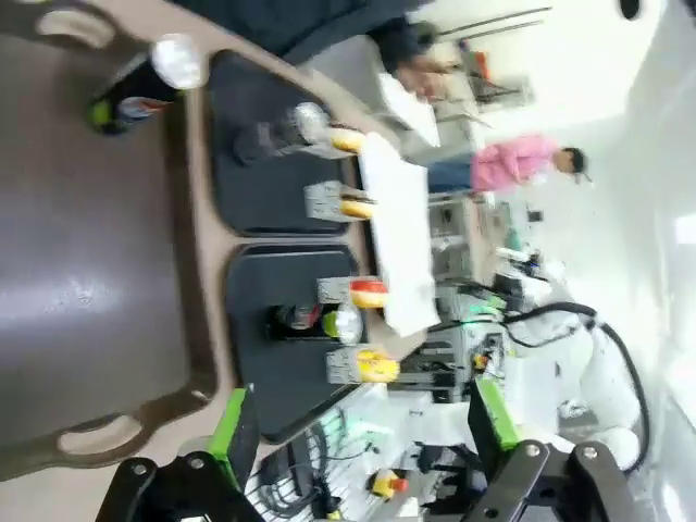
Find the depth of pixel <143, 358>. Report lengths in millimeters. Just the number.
334
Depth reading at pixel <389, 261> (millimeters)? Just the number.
797
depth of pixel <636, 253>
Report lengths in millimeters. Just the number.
3154
